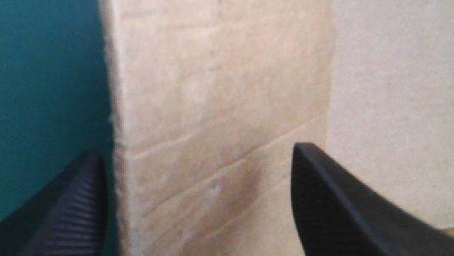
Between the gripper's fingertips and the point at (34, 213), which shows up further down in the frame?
The point at (34, 213).
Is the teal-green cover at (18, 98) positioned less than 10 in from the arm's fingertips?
Yes.
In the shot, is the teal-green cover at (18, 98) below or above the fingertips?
Above.
